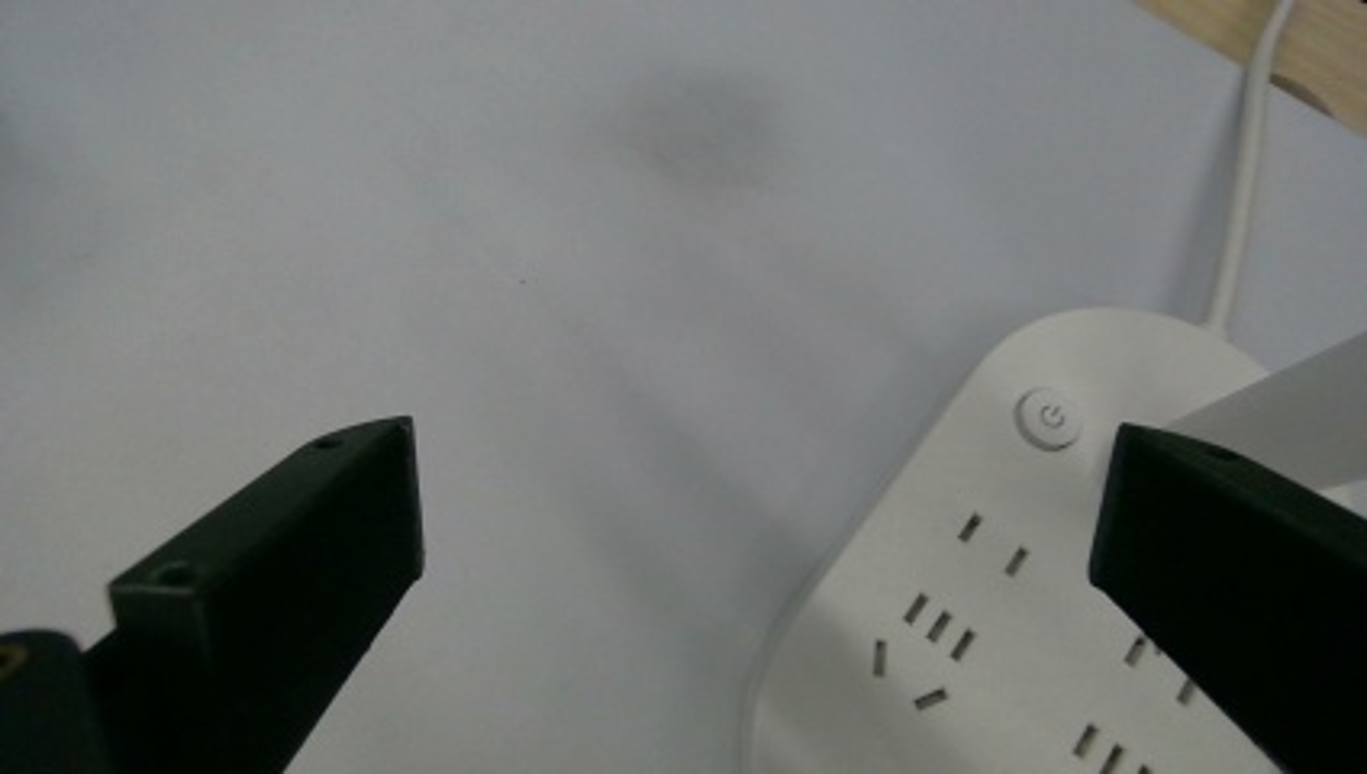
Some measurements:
Estimate the round power button at (x=1049, y=417)'s real width, not how big it looks in the image. [mm] Format: JSON
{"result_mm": 16}

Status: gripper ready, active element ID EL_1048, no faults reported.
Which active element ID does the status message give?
EL_1048

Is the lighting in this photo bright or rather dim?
Rather dim

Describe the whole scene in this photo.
Two black gripper fingers reach in from the left and right over a pale, mostly bare surface. A white power strip with slotted outlets and a cable lies at the lower right, partly hidden by the right finger. A bit of light wood-coloured surface shows in the top right corner.

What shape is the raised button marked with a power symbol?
Round

